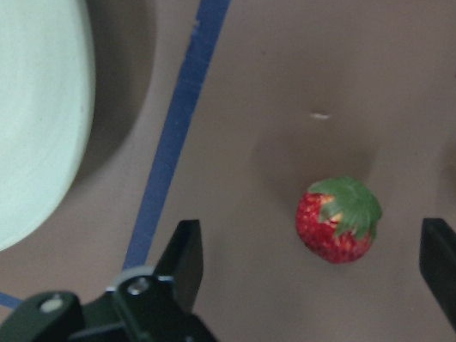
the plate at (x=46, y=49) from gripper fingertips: 11.8 centimeters
